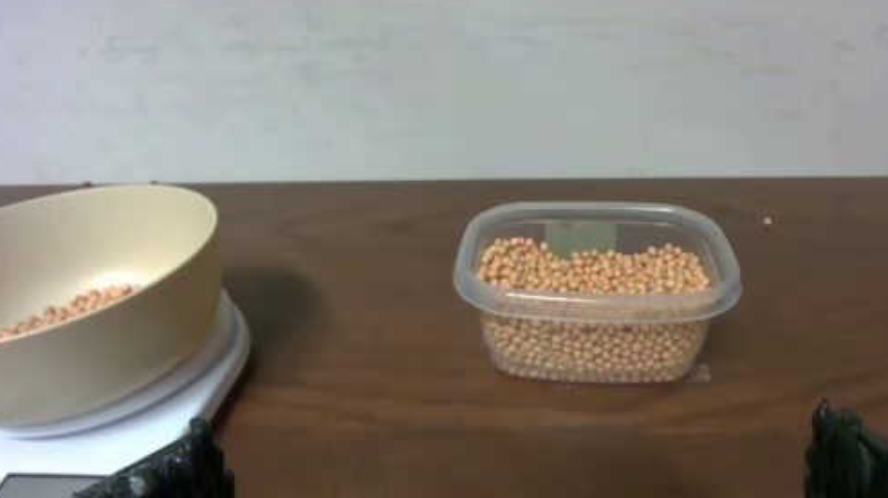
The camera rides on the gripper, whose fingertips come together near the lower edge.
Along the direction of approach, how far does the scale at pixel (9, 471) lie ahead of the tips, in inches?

That'd be 5.6 in.

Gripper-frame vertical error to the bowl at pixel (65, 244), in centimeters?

Go 6.5 cm down.

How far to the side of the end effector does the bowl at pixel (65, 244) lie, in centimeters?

Close to 27.7 cm to the left.

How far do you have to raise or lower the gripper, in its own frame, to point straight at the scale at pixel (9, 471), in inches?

Move 5.3 in down.

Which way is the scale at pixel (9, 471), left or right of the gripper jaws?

Left.

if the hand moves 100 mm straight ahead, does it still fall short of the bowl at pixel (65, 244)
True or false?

True

